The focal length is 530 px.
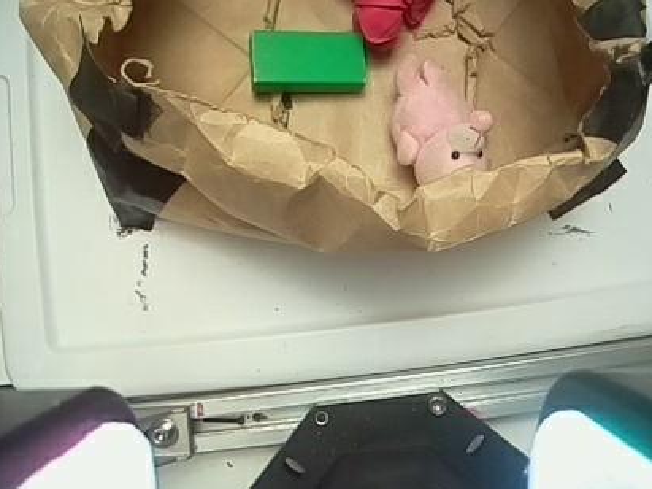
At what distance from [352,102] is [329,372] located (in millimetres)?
153

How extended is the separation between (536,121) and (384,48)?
3.76 inches

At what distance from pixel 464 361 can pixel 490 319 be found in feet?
0.090

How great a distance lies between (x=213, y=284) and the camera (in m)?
0.295

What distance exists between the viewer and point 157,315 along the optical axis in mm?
295

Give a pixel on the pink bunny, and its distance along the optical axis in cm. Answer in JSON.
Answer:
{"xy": [438, 127], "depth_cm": 27.2}

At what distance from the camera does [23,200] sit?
299 millimetres

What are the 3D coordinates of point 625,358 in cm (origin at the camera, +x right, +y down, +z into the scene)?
(17.0, 6.4, 29.1)

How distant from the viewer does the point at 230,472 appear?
0.295 m

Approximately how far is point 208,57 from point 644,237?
0.276 m

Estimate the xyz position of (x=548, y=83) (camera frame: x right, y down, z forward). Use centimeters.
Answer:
(12.5, -9.1, 29.0)

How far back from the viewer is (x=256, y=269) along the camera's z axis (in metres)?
0.296

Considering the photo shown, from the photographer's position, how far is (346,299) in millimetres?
295

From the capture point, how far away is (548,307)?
0.964ft

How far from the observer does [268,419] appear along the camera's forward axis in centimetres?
29.4

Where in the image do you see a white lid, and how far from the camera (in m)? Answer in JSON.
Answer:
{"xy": [367, 300], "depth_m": 0.295}
